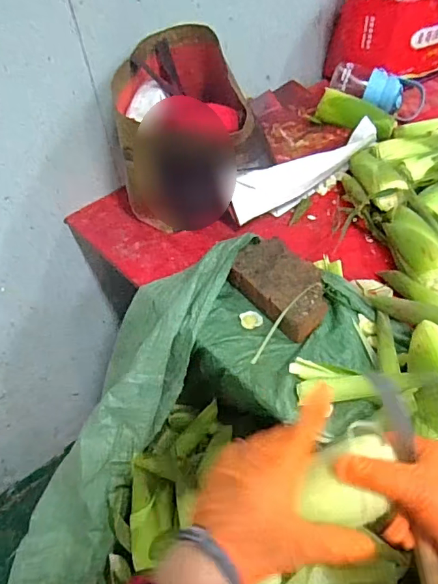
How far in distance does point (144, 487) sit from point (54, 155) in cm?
63.3

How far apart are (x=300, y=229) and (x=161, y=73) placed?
0.41 m

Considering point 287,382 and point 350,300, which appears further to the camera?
point 350,300

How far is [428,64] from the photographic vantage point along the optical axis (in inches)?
47.59

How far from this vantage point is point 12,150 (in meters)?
0.82

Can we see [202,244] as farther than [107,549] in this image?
Yes

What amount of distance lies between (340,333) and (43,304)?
0.68m

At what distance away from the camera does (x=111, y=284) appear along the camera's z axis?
3.733 ft

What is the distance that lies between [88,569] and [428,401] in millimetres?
582

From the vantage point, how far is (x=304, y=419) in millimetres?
395

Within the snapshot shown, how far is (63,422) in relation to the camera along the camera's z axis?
1.30 m

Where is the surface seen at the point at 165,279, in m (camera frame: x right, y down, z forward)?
(-0.094, -0.021, 0.810)

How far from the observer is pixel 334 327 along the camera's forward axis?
730 millimetres

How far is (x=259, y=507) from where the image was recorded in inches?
13.56

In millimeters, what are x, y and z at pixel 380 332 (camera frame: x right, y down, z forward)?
(245, 61, 697)

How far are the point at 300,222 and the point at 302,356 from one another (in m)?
0.33

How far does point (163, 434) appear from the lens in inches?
42.82

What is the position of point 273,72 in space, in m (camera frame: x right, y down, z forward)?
(0.139, -0.562, 1.175)

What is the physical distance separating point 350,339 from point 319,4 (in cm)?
91.2

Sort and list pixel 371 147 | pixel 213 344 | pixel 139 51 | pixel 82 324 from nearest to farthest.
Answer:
pixel 213 344 < pixel 139 51 < pixel 371 147 < pixel 82 324

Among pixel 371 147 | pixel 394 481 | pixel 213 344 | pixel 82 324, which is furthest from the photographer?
pixel 82 324

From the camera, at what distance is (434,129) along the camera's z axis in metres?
1.03

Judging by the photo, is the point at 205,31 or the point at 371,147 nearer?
the point at 205,31
